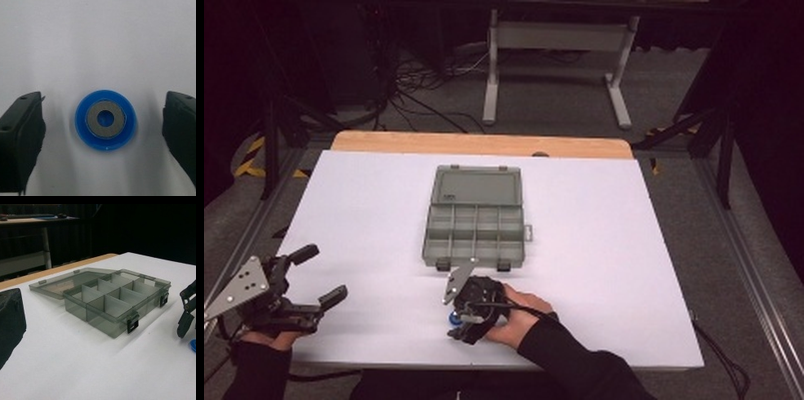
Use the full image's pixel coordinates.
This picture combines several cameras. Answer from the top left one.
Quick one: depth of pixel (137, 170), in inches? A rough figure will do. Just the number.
4
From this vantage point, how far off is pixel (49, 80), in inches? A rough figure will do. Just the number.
4
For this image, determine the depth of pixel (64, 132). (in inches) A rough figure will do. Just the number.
4
